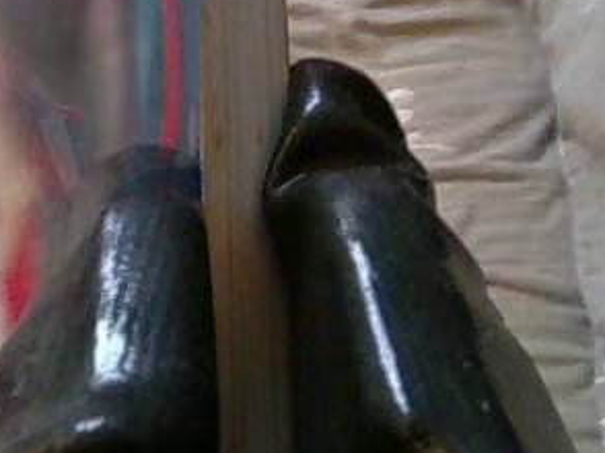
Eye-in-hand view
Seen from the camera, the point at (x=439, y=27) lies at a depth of 22.8 inches.
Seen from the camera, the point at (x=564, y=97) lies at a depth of 18.8 inches.
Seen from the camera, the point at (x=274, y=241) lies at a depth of 3.1 inches.
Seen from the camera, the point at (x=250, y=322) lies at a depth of 3.1 inches.
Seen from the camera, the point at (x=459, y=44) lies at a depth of 22.4 inches.
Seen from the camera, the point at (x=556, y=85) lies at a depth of 19.4 inches.
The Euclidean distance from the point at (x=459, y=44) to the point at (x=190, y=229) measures 20.7 inches.
